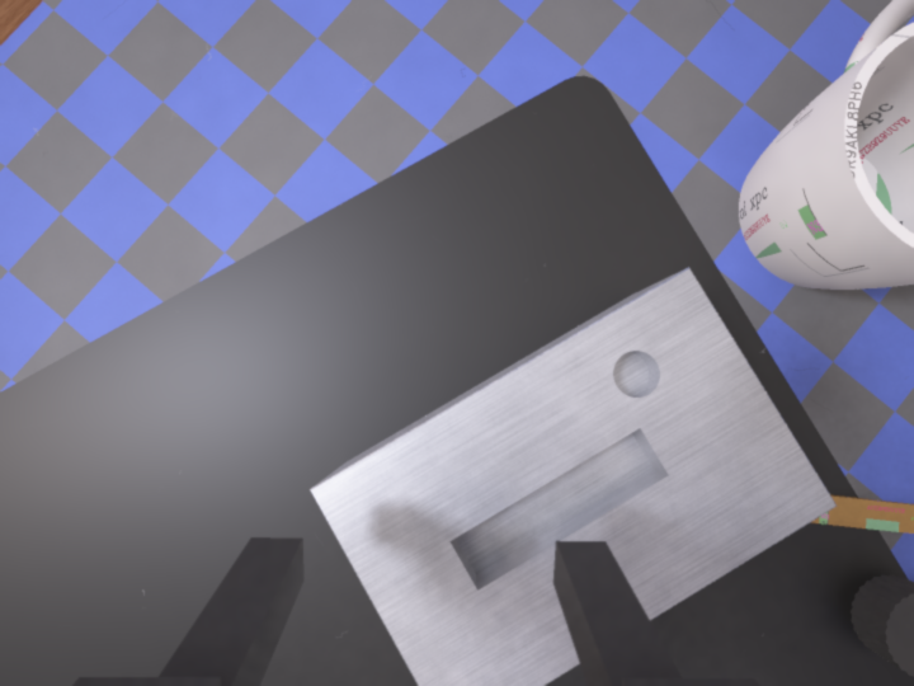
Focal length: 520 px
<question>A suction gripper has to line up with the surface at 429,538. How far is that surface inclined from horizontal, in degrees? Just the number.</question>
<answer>0</answer>
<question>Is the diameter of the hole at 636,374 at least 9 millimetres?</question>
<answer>yes</answer>
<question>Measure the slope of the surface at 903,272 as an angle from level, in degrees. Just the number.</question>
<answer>89</answer>
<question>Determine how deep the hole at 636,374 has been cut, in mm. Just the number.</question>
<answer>11</answer>
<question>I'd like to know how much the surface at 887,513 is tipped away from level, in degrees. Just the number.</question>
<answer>0</answer>
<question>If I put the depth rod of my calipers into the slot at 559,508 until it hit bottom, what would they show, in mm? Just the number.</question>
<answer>15</answer>
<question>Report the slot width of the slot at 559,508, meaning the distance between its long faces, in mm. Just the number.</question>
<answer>19</answer>
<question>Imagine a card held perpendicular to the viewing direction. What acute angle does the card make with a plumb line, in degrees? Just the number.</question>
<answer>86</answer>
